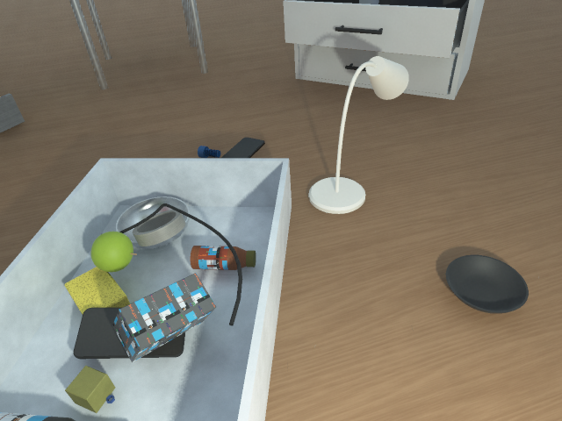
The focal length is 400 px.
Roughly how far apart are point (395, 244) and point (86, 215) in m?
0.600

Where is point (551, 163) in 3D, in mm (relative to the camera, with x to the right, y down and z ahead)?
(633, -110, 940)

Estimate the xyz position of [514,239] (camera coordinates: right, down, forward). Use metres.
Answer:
(0.438, 0.054, 0.754)

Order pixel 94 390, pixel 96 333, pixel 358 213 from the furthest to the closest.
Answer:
pixel 358 213 → pixel 96 333 → pixel 94 390

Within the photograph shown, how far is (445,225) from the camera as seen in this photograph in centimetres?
79.4

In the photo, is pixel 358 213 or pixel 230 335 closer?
pixel 230 335

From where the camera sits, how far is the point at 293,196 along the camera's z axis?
0.903m

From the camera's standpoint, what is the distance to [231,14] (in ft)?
7.590

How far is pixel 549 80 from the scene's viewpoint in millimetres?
1314

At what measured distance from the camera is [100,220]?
831 millimetres

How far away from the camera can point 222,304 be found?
671 millimetres

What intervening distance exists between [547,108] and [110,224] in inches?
48.02

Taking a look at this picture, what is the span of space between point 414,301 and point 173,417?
40.2cm

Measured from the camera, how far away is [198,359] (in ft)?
1.951

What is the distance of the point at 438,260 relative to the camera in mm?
724

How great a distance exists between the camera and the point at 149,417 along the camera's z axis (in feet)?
1.744

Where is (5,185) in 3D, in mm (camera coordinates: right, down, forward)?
(-695, -63, 1012)

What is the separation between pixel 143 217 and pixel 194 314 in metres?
0.355

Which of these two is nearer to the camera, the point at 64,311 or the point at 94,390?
the point at 94,390

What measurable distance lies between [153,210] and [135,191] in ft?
0.225

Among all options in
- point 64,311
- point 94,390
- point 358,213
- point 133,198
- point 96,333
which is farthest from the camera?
point 133,198

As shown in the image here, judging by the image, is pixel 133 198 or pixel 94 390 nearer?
pixel 94 390

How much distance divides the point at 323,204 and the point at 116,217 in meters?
0.452
